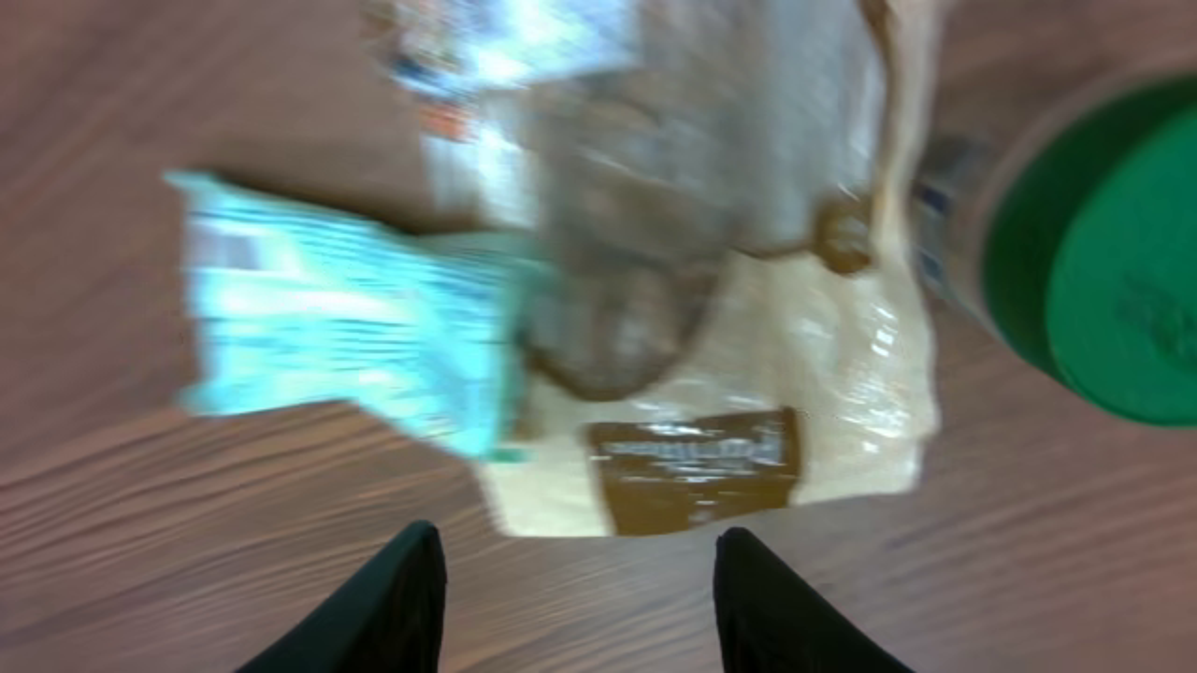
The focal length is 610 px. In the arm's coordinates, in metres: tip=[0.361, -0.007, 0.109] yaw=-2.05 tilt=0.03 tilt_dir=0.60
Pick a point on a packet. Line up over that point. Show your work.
Packet: pixel (360, 315)
Where the gripper would land: (604, 296)
Error right in the image ≈ -0.074 m
Error up in the image ≈ 0.001 m
Image right, in the arm's axes = (cos(yaw), sin(yaw)) = (cos(-2.05), sin(-2.05)) = (-0.461, -0.887)
Image up, in the arm's axes = (-sin(yaw), cos(yaw)) = (0.887, -0.461)
Move = error right × image right + error up × image up = -0.074 × (-0.461, -0.887) + 0.001 × (0.887, -0.461) = (0.035, 0.065) m
New position = tip + move = (0.361, -0.007) + (0.035, 0.065) = (0.396, 0.058) m
Length of the move = √(0.035² + 0.065²) = 0.074 m
Lined up before the move (within 0.02 m)? 0.074 ≥ 0.02, so no
